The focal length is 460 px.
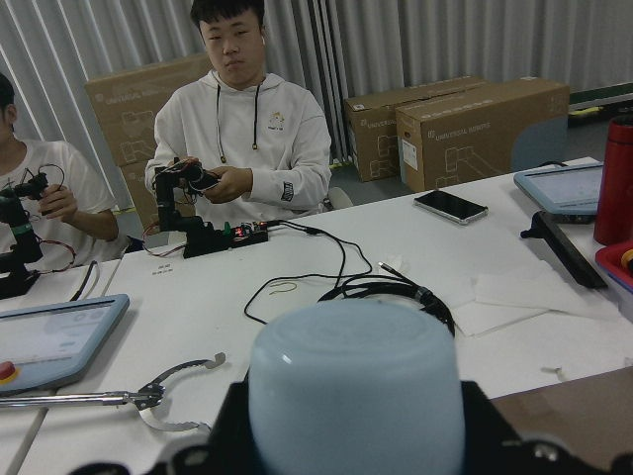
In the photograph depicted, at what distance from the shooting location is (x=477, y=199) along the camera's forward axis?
1049 millimetres

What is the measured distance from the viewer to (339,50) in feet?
9.691

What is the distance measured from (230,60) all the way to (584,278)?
105.0cm

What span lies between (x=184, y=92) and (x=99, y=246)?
1.808 feet

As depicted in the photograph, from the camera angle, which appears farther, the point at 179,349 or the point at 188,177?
the point at 188,177

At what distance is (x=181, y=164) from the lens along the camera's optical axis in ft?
3.591

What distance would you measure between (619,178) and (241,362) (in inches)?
27.09

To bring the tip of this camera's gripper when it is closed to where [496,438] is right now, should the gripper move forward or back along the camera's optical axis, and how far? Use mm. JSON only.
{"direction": "back", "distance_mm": 42}

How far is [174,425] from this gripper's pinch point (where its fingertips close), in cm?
54.1

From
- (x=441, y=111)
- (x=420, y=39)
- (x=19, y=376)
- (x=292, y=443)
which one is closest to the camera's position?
(x=292, y=443)

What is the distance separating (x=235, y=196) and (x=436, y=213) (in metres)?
0.552

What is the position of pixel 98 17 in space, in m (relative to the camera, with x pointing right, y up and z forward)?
(-1.339, 1.303, 2.727)

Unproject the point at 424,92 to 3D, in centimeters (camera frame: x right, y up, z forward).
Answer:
(65.7, 90.8, 292.0)

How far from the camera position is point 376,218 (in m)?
1.055

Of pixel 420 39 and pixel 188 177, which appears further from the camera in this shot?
pixel 420 39

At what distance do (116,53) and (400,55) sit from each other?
1811 millimetres

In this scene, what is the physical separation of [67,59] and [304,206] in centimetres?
228.1

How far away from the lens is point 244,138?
4.558 ft

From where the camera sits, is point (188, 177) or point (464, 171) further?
point (464, 171)

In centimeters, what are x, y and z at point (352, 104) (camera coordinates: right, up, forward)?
(19.8, 84.0, 294.7)

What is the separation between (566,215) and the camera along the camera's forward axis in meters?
0.883

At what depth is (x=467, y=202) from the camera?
40.32 inches

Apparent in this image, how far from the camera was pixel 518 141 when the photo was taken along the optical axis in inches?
102.62

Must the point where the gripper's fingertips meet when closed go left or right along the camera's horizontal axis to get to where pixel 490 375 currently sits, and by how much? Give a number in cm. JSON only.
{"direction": "right", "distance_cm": 21.7}

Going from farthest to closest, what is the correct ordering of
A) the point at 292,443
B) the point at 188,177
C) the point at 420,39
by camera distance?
1. the point at 420,39
2. the point at 188,177
3. the point at 292,443

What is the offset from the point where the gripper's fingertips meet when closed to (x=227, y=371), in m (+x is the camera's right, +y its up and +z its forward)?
(-0.155, -0.150, 0.545)

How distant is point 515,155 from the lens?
8.669 ft
